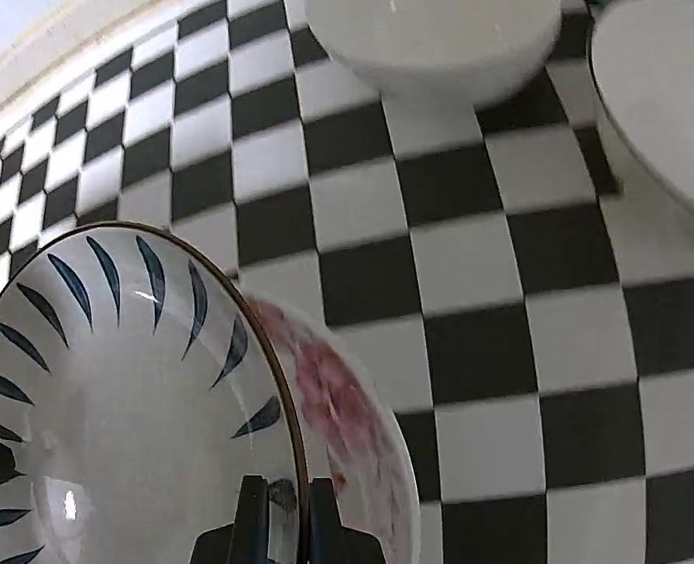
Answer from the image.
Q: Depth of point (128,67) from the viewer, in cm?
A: About 32.3 cm
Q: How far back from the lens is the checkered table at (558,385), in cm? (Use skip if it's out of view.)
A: About 17.6 cm
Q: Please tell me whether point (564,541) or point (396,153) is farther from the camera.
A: Point (396,153)
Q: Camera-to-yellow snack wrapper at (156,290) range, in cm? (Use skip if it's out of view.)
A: skip
